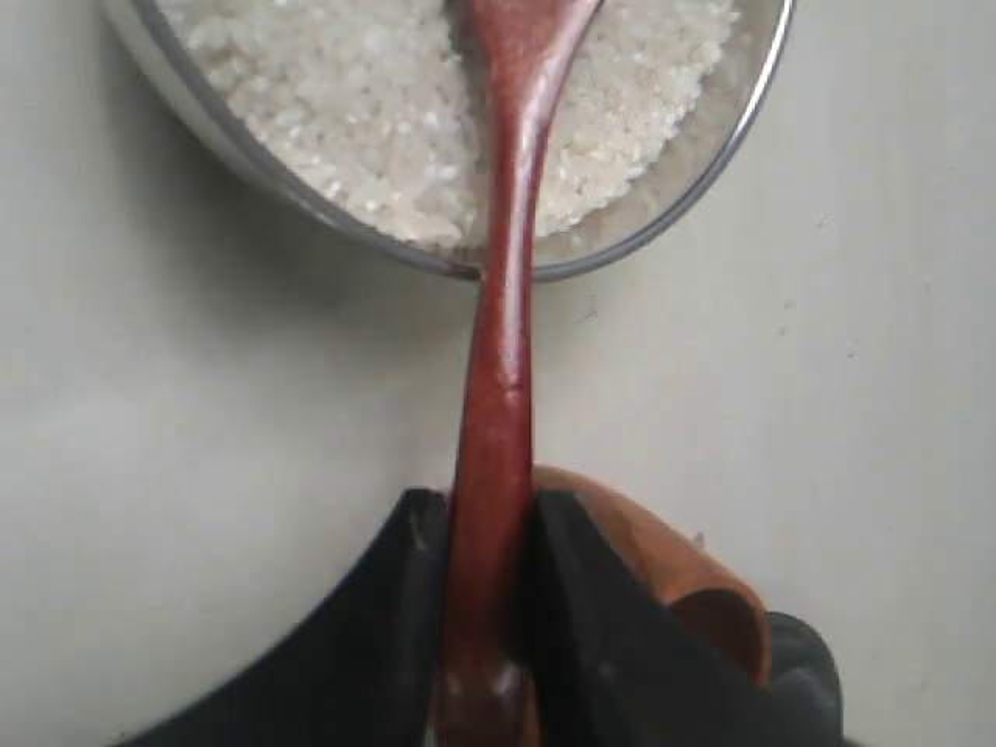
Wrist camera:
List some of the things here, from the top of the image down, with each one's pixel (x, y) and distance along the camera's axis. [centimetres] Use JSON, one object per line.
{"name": "metal bowl", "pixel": [733, 95], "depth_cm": 16.1}
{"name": "white rice", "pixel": [375, 105], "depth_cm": 12.0}
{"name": "orange cup", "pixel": [719, 607], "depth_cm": 18.5}

